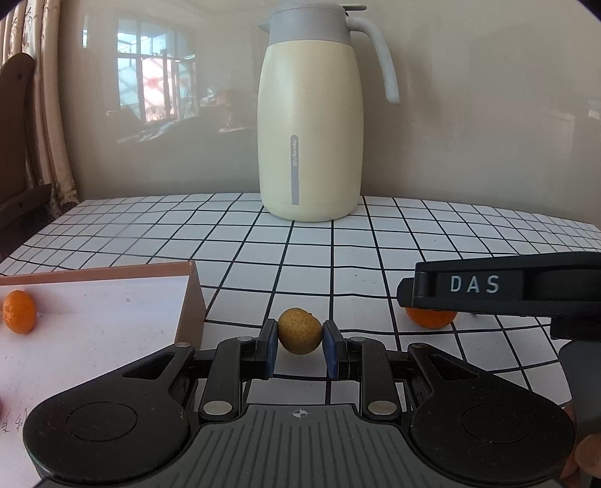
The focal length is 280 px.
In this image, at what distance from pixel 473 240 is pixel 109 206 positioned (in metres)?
0.582

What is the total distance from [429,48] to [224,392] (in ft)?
1.584

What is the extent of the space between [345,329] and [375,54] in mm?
388

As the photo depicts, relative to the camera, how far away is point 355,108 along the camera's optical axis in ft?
0.935

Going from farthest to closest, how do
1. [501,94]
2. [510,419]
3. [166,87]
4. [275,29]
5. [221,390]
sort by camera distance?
[166,87] → [501,94] → [275,29] → [221,390] → [510,419]

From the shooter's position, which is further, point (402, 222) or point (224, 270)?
point (402, 222)

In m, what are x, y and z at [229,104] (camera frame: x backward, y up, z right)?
(-0.392, 0.249, -0.114)

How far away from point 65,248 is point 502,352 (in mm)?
506

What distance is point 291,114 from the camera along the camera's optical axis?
271 millimetres

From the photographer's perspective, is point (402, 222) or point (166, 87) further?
point (166, 87)

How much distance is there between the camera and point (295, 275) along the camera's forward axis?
0.809 ft

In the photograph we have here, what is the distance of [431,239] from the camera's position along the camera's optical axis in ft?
0.985

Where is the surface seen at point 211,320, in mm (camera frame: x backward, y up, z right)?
(-199, -45, -66)

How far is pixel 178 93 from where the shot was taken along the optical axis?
1.263 feet

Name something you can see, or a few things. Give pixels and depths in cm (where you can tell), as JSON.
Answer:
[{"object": "cream jug", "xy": [310, 124], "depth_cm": 27.4}, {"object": "box", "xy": [194, 300], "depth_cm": 17.3}, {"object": "small orange fruit", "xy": [19, 312]}, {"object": "small yellow-brown fruit", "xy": [299, 330], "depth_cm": 13.6}]

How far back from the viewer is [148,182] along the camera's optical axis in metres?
0.473

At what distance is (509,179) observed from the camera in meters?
0.386

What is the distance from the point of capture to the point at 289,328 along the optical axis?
137 mm
